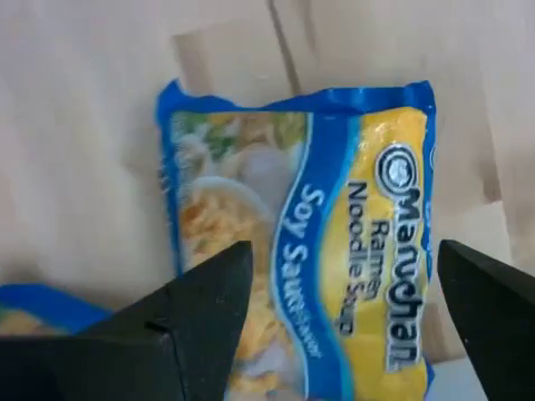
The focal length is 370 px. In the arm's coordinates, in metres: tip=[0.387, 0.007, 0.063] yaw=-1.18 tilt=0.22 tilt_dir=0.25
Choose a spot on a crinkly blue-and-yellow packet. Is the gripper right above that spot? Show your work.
Crinkly blue-and-yellow packet: at (298, 176)
Going straight down, the gripper lands at: (343, 232)
Offset right in the picture ≈ -0.018 m
Offset up in the picture ≈ 0.022 m
Picture right, in the arm's axes = (cos(yaw), sin(yaw)) = (cos(-1.18), sin(-1.18)) = (0.381, -0.925)
Picture up, in the arm's axes = (-sin(yaw), cos(yaw)) = (0.925, 0.381)
Move = offset right × picture right + offset up × picture up = -0.018 × (0.381, -0.925) + 0.022 × (0.925, 0.381) = (0.013, 0.025) m
Target = tip + move = (0.387, 0.007) + (0.013, 0.025) = (0.400, 0.032) m
Length of the move = √(0.013² + 0.025²) = 0.028 m
Lined up (within 0.02 m)? 0.028 ≥ 0.02, so no
